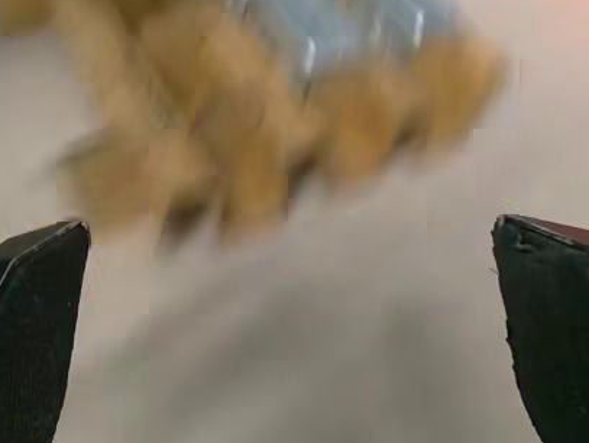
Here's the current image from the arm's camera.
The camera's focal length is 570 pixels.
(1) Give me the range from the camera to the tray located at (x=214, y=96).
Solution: About 8.8 inches.
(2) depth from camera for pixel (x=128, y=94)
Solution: About 8.7 inches.
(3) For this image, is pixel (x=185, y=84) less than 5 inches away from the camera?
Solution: No.
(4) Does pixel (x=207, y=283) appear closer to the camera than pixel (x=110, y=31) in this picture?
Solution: Yes.
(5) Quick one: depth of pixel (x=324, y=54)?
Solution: About 9.0 inches.
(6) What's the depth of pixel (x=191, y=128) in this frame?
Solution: About 8.4 inches.
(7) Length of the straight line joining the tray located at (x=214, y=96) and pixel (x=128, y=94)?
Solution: About 1.4 inches.
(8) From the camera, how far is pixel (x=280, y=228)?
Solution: About 8.9 inches.
